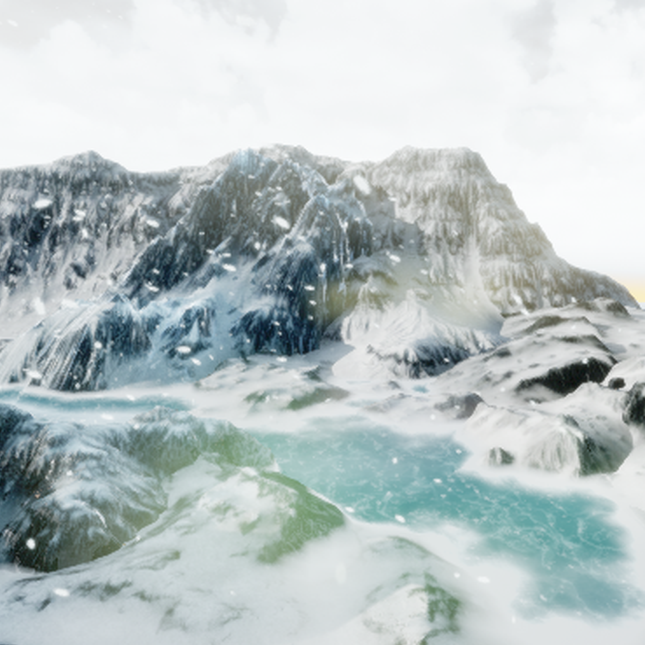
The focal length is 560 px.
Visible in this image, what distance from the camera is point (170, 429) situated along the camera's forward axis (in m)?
6.60

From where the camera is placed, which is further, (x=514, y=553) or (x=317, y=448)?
(x=317, y=448)

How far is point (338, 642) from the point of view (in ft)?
12.6

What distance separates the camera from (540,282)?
49.5 feet

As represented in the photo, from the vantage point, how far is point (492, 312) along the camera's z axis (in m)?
14.5

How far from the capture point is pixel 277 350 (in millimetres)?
12693

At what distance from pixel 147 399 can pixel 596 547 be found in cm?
774

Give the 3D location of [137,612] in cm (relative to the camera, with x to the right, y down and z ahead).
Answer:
(-132, 214, 429)

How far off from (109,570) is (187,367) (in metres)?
6.77

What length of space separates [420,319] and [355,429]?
5256 millimetres

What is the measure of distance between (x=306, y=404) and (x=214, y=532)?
4.22 m

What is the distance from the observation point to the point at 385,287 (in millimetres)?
14684

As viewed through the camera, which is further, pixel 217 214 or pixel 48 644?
pixel 217 214

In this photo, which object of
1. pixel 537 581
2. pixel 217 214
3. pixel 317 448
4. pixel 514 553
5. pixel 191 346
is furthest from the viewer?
pixel 217 214

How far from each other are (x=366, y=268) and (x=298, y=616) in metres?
11.3

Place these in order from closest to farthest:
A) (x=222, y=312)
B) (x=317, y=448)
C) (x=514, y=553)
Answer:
(x=514, y=553) < (x=317, y=448) < (x=222, y=312)

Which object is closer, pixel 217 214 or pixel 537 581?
pixel 537 581

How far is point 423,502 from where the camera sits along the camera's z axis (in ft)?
20.9

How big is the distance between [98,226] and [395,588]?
17.2m

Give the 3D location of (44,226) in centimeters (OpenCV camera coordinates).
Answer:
(-829, -287, 1900)

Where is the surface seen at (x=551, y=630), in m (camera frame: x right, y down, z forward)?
(1.76, 2.37, 3.96)

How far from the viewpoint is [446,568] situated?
180 inches

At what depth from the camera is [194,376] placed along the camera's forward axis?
11119 mm
